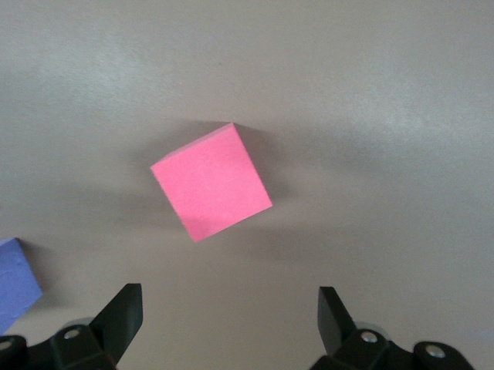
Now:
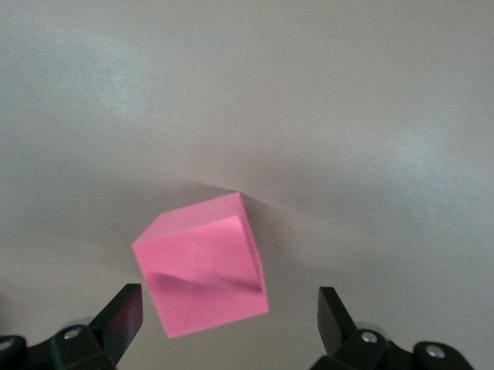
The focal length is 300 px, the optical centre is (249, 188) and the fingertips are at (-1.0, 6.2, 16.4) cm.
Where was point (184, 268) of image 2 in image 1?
[196, 179]
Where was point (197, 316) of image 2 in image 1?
[214, 218]
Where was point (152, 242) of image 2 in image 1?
[167, 161]
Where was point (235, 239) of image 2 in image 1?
[235, 147]
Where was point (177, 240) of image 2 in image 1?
[187, 156]
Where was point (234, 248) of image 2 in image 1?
[235, 155]
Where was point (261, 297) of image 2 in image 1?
[265, 192]
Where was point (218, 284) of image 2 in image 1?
[226, 188]
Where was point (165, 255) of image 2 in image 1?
[179, 171]
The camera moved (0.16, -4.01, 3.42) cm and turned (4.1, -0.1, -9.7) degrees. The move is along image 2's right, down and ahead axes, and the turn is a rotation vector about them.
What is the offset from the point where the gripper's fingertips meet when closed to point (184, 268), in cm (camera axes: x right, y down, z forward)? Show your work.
Same point in image 1: (196, 179)
Lens distortion: small
Corrected for the turn = (196, 179) rotated by (-4.1, 0.1, 9.7) degrees = (197, 192)
Disparity in y = 192 - 268 = -76 px
Pixels from centre = 192 - 188 = 4 px
Depth = (focal length · move down - pixels from centre · move ahead) / disparity = (300 · (-4.01) - 4 · 3.42) / (-76) = (-1203 - 13.68) / (-76) = -1216.68 / (-76) = 16.0 cm
Right of the camera = (x - centre x) · depth / focal length = (184 - 249) · 16.0 / 300 = -3.5 cm
Down from the camera = (y - centre y) · depth / focal length = (268 - 188) · 16.0 / 300 = 4.3 cm
From the fingertips = (right, down, depth) - fingertips = (-3.5, 4.3, 16.0) - (-1.0, 6.2, 16.4) = (-2.5, -1.9, -0.4) cm
Between the fingers? no
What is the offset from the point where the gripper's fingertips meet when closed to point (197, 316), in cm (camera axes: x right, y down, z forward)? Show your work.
Same point in image 1: (214, 218)
Lens distortion: small
Corrected for the turn = (214, 218) rotated by (-4.1, 0.1, 9.7) degrees = (208, 233)
Disparity in y = 233 - 316 = -83 px
Pixels from centre = 233 - 188 = 45 px
Depth = (focal length · move down - pixels from centre · move ahead) / disparity = (300 · (-4.01) - 45 · 3.42) / (-83) = (-1203 - 153.9) / (-83) = -1356.9 / (-83) = 16.3 cm
Right of the camera = (x - centre x) · depth / focal length = (197 - 249) · 16.3 / 300 = -2.8 cm
Down from the camera = (y - centre y) · depth / focal length = (316 - 188) · 16.3 / 300 = 7.0 cm
From the fingertips = (right, down, depth) - fingertips = (-2.8, 7.0, 16.3) - (-1.0, 6.2, 16.4) = (-1.8, 0.8, -0.1) cm
Between the fingers? yes
